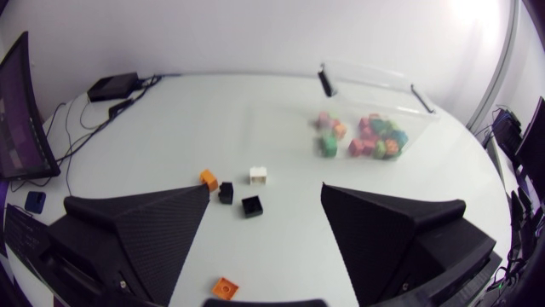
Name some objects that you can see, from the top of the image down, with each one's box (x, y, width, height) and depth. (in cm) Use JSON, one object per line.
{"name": "clear plastic box", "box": [316, 61, 123, 99], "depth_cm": 31.2}
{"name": "pink block", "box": [318, 112, 12, 16], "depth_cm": 46.3}
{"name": "pink block", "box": [359, 117, 11, 13], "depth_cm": 33.5}
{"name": "pink block", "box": [360, 126, 15, 14], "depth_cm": 36.1}
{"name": "green block", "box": [322, 136, 15, 21], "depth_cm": 40.6}
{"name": "pink block", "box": [348, 139, 16, 18], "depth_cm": 40.0}
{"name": "pink block", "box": [361, 140, 15, 16], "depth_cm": 39.4}
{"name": "green block", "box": [373, 140, 14, 19], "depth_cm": 40.3}
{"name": "white plastic block", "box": [250, 167, 17, 17], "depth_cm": 36.0}
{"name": "orange plastic block", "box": [200, 169, 18, 23], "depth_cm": 34.9}
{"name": "black plastic block", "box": [219, 182, 14, 23], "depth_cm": 32.9}
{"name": "black plastic block", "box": [242, 196, 21, 22], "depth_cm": 32.3}
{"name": "orange plastic block", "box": [212, 277, 26, 23], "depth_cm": 22.6}

